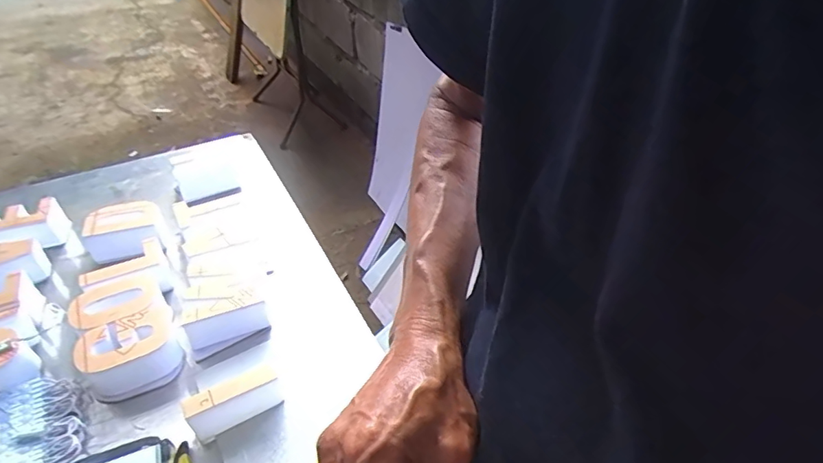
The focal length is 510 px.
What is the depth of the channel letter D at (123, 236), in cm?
64.2
